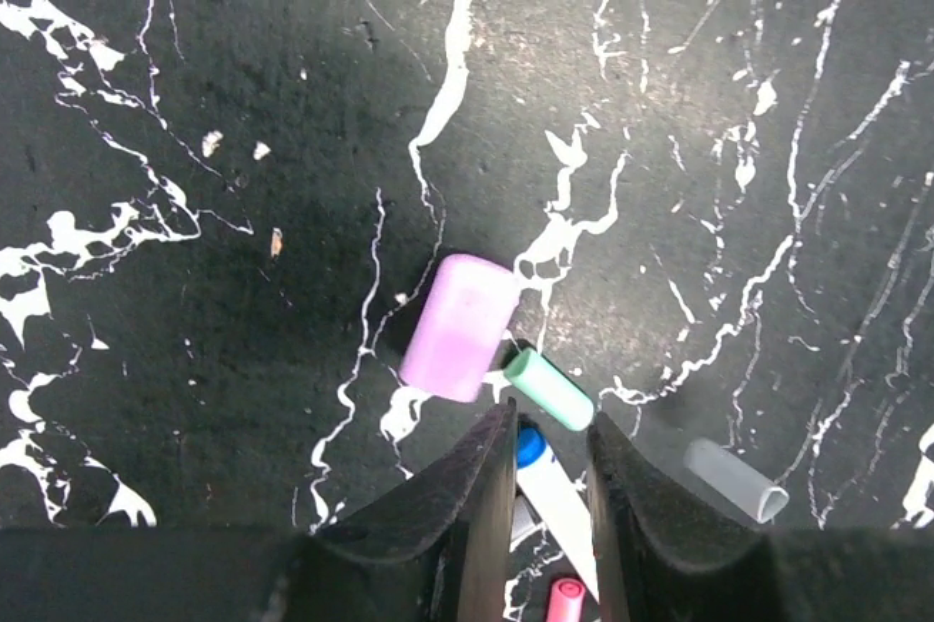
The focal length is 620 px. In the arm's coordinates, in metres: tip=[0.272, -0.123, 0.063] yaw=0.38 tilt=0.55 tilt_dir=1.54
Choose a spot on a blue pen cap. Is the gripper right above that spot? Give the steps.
Blue pen cap: at (532, 442)
Where the gripper would land: (517, 356)
Error right in the picture: about 0.003 m
Error up in the picture: about -0.028 m
Picture right, in the arm's axes = (cos(yaw), sin(yaw)) = (cos(0.38), sin(0.38)) = (0.929, 0.371)
Picture up, in the arm's axes = (-sin(yaw), cos(yaw)) = (-0.371, 0.929)
Move = error right * picture right + error up * picture up = 0.003 * (0.929, 0.371) + (-0.028) * (-0.371, 0.929) = (0.013, -0.025) m
New position = tip + move = (0.272, -0.123) + (0.013, -0.025) = (0.285, -0.148) m
Length of the move = sqrt(0.013^2 + (-0.025)^2) = 0.028 m
Lined up (within 0.02 m)? 0.028 >= 0.02, so no
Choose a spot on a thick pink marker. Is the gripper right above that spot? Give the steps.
Thick pink marker: at (474, 288)
Where the gripper would land: (517, 356)
Error right in the picture: about -0.013 m
Error up in the picture: about 0.026 m
Picture right, in the arm's axes = (cos(yaw), sin(yaw)) = (cos(0.38), sin(0.38)) = (0.929, 0.371)
Picture up, in the arm's axes = (-sin(yaw), cos(yaw)) = (-0.371, 0.929)
Move = error right * picture right + error up * picture up = -0.013 * (0.929, 0.371) + 0.026 * (-0.371, 0.929) = (-0.022, 0.019) m
New position = tip + move = (0.272, -0.123) + (-0.022, 0.019) = (0.250, -0.104) m
Length of the move = sqrt((-0.022)^2 + 0.019^2) = 0.029 m
Lined up (within 0.02 m)? 0.029 >= 0.02, so no
